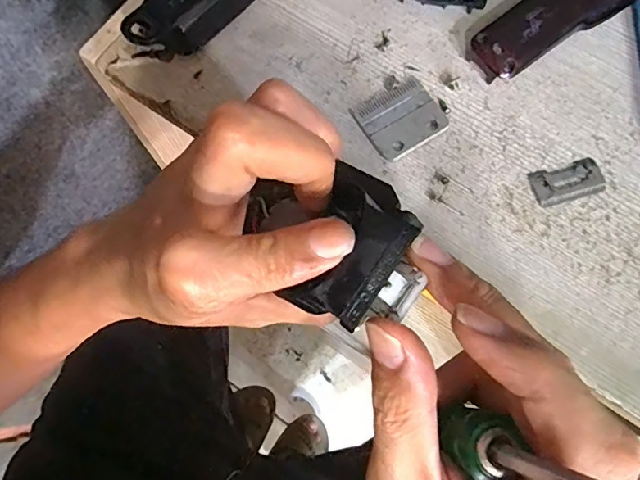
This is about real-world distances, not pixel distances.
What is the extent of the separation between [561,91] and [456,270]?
20.4 centimetres

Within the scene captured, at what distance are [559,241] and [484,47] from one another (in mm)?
122

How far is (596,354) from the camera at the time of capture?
0.845 ft

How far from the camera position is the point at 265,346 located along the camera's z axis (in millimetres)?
1136

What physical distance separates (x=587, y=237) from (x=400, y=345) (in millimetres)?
180

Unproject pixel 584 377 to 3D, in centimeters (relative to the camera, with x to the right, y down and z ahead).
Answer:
(13.8, 7.2, 25.5)

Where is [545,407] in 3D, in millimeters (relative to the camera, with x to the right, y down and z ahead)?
(56, 42, 121)

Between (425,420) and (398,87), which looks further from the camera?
(398,87)

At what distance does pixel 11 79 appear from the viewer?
1.394ft

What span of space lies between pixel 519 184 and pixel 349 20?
149mm

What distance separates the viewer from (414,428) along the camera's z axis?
0.158 metres

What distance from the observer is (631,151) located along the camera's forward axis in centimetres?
28.8

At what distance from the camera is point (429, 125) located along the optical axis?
0.954 feet

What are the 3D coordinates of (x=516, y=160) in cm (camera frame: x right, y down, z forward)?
(11.5, -4.6, 28.7)

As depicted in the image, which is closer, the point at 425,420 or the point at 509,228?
the point at 425,420

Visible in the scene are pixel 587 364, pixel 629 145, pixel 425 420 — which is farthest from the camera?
pixel 629 145

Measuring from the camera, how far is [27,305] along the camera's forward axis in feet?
0.864

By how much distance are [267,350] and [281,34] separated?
0.913 m

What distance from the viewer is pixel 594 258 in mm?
271

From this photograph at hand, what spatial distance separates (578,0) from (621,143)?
3.60 inches

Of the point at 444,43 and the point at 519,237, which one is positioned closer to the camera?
the point at 519,237

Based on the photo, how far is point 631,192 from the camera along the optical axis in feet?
0.921

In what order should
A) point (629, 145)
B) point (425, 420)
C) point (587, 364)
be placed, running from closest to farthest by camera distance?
point (425, 420), point (587, 364), point (629, 145)
